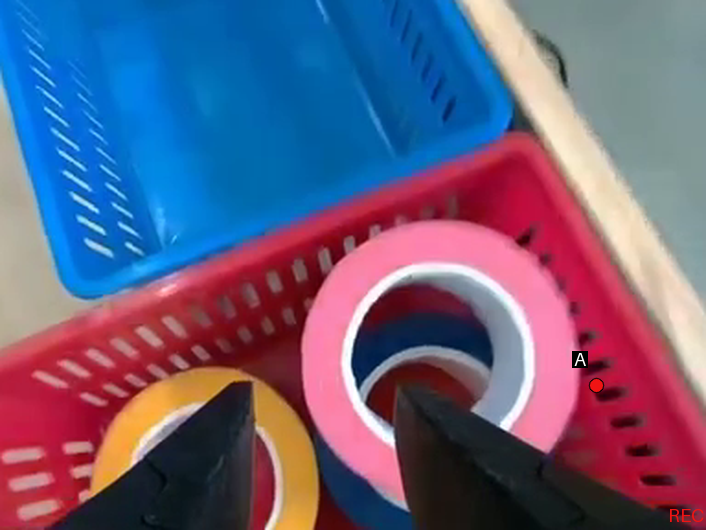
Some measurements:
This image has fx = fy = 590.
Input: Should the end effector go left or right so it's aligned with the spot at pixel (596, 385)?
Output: Right, I think.
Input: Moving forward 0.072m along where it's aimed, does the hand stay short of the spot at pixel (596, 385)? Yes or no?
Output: No
